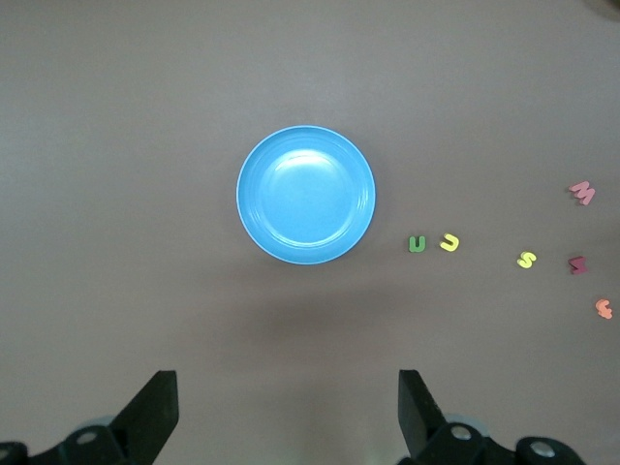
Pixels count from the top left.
<question>distance camera the point at (458, 322)
1) 1148 mm
2) 587 mm</question>
<answer>2</answer>
<question>camera to the point at (240, 304) distance pls
1) 586 mm
2) 831 mm
3) 413 mm
4) 1180 mm</question>
<answer>1</answer>
<question>Please tell me the depth of the point at (343, 132) as seen from the camera.
1) 541 mm
2) 943 mm</question>
<answer>1</answer>
<question>Estimate how far from the lens the point at (185, 363) is.
1) 244 mm
2) 951 mm
3) 383 mm
4) 604 mm</question>
<answer>4</answer>
